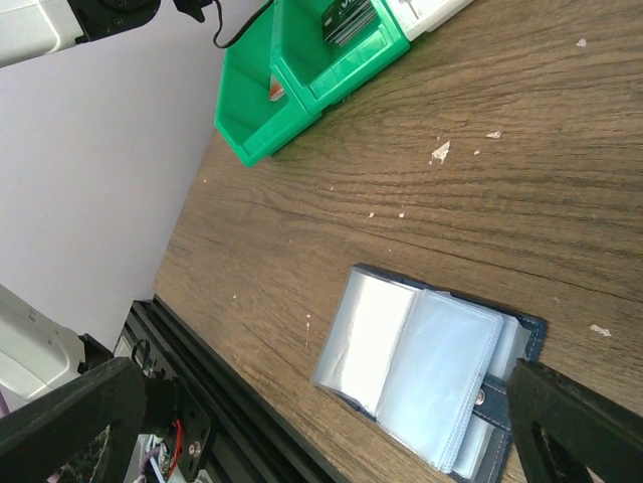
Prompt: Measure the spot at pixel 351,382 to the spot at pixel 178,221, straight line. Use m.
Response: 0.496

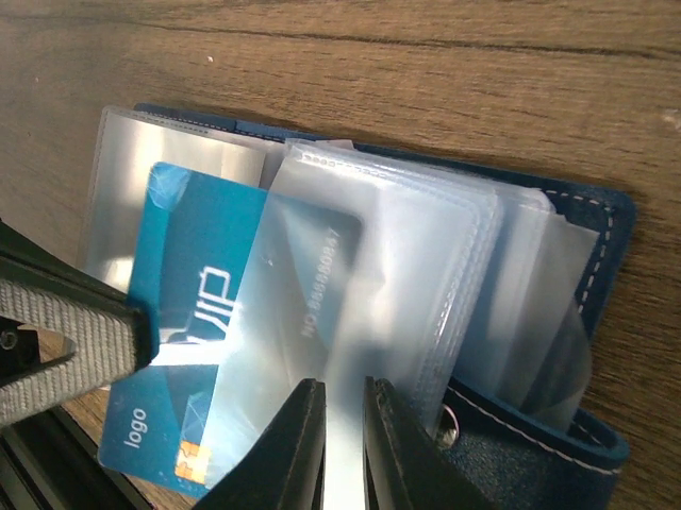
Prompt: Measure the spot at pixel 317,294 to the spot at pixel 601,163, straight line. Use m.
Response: 0.063

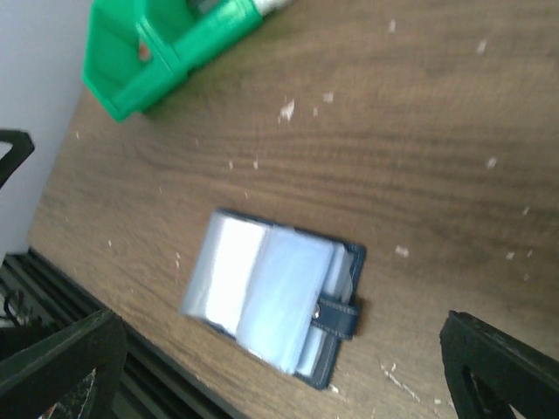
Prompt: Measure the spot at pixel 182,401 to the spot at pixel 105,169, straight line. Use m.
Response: 0.342

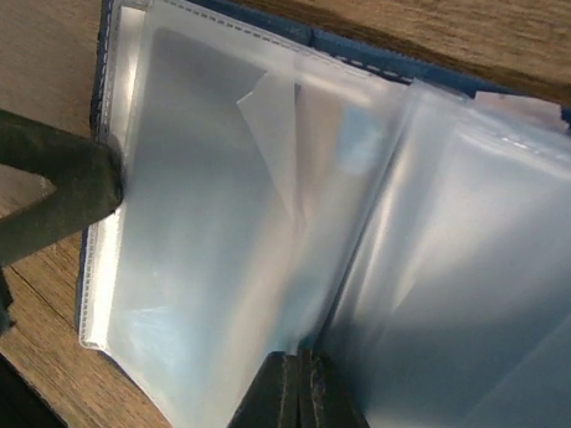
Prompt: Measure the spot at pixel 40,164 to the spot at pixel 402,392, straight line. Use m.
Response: 0.088

